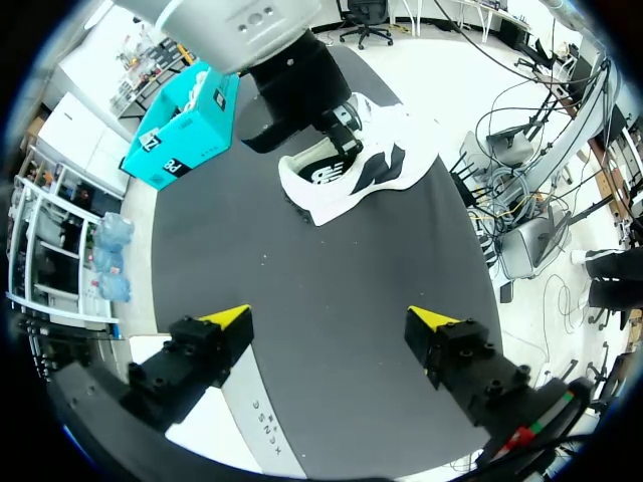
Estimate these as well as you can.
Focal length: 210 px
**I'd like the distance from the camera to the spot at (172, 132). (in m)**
0.325m.

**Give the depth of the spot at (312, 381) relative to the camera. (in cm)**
27.7cm.

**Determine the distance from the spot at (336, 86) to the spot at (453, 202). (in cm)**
27.0cm.

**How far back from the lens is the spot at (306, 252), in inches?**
13.2in.

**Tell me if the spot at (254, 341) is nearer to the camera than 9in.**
No.

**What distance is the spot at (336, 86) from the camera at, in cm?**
14.7cm.

